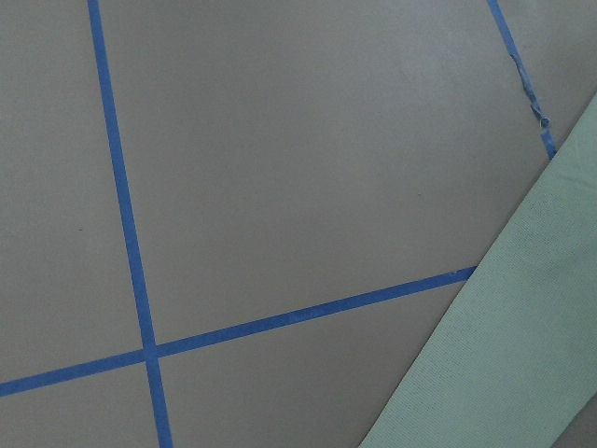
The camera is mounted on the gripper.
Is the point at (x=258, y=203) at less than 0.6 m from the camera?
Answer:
yes
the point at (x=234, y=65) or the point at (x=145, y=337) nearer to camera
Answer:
the point at (x=145, y=337)
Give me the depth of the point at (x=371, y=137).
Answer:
~0.409 m
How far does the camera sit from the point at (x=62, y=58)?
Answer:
~0.401 m
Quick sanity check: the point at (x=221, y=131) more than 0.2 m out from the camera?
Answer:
yes
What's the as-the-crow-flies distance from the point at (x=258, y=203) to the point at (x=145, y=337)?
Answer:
~0.145 m
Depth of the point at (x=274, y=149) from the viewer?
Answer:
~0.398 m
